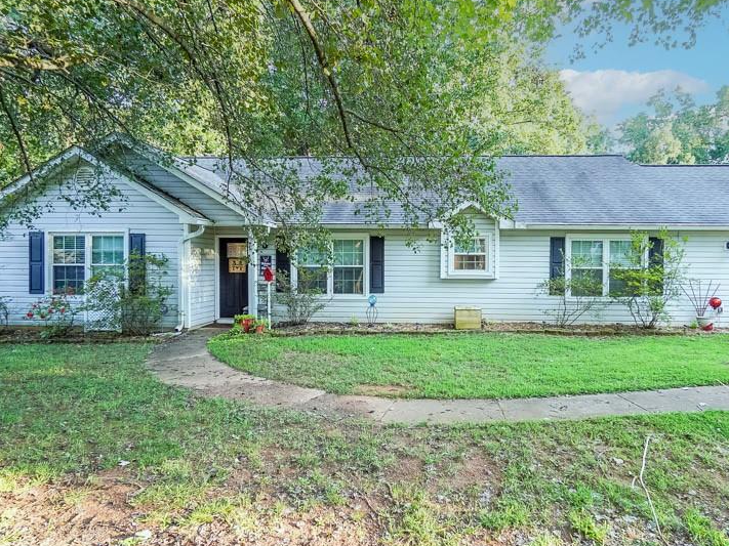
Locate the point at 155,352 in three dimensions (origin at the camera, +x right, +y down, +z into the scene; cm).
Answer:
(-378, 148, 834)

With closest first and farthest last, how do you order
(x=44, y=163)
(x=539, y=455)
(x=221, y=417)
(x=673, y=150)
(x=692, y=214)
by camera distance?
1. (x=539, y=455)
2. (x=221, y=417)
3. (x=44, y=163)
4. (x=692, y=214)
5. (x=673, y=150)

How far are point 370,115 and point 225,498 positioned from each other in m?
3.96

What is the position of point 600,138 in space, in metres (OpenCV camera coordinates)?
(18.07, -10.25, 30.53)

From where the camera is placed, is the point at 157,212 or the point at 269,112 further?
the point at 157,212

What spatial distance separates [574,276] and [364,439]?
7.90 metres

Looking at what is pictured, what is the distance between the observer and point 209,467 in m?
3.52

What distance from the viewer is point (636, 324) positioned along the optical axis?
9.29 metres

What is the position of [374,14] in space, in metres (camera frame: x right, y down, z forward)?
(0.12, -2.39, 3.96)

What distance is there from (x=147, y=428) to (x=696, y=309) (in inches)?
445

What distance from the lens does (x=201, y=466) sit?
140 inches

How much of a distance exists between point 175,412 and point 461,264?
288 inches

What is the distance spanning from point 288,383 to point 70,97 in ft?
15.8

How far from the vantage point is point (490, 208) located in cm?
496

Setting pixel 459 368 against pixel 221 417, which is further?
pixel 459 368

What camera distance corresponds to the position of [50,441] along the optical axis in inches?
166

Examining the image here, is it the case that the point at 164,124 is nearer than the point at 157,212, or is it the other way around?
the point at 164,124

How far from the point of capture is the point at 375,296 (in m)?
10.7

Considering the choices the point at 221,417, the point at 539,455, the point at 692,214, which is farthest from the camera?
the point at 692,214

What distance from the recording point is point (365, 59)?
3.82 m

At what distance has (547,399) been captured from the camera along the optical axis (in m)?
4.82

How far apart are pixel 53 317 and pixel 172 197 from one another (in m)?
3.72

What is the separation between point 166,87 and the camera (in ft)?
19.1
